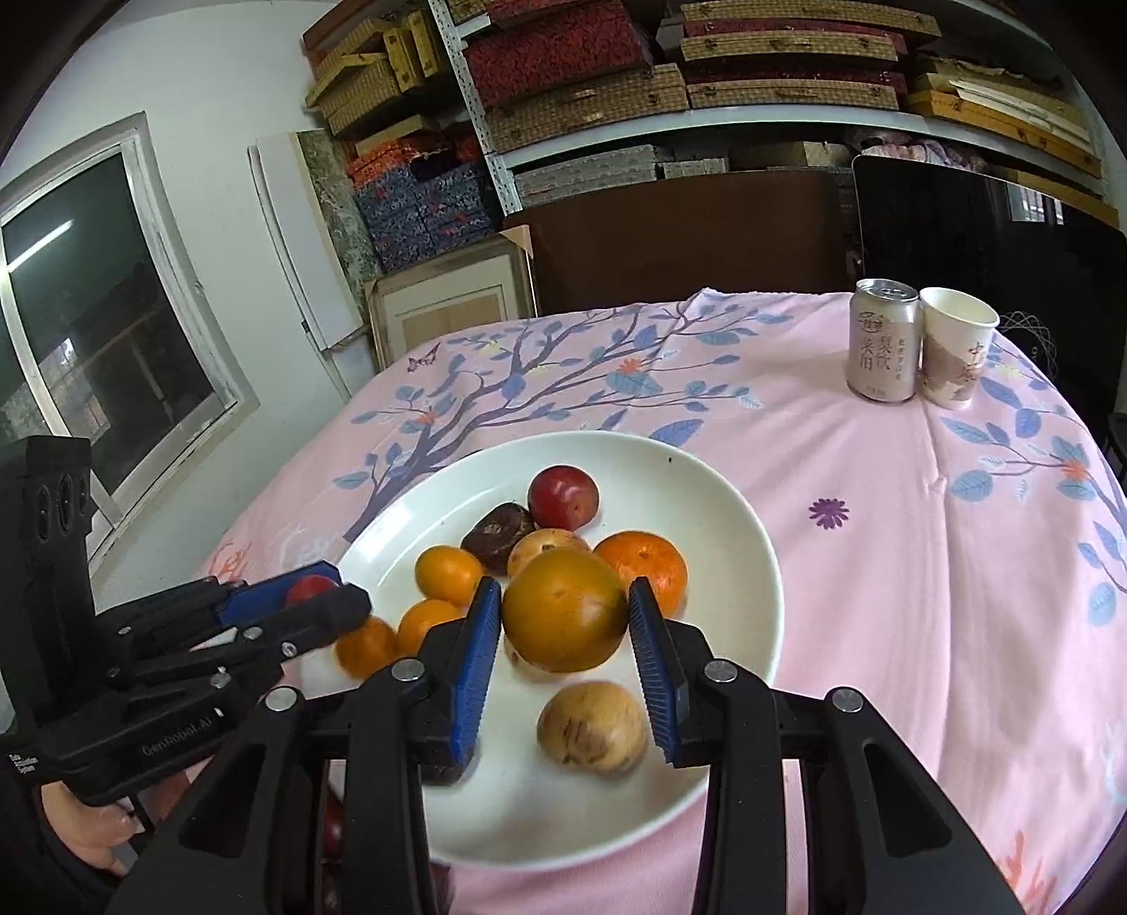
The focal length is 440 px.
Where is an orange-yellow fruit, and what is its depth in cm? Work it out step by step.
Location: (635, 554)
Edge pixels: (620, 532), (680, 604)
Apparent span = sqrt((680 - 620)^2 + (604 - 532)^2) = 94 px
True span: about 4.2 cm
Distance = focal length * true span / apparent span = 440 * 4.2 / 94 = 19.7 cm
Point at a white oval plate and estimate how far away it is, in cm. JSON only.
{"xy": [522, 811], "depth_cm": 14.2}
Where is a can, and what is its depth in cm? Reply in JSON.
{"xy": [886, 312], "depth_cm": 23.8}
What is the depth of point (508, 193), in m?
1.040
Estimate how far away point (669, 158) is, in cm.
89.7
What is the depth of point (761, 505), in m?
0.246
